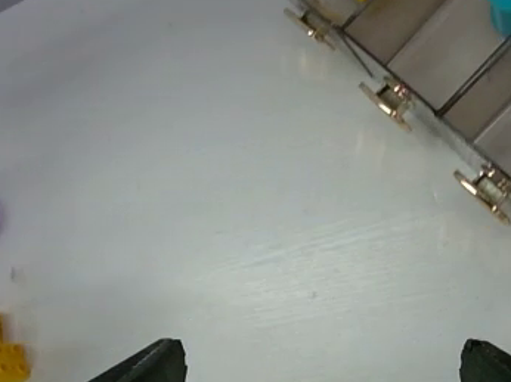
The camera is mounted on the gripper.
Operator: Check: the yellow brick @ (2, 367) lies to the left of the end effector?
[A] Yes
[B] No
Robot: A
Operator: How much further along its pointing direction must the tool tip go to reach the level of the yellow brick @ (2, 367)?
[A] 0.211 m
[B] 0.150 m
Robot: B
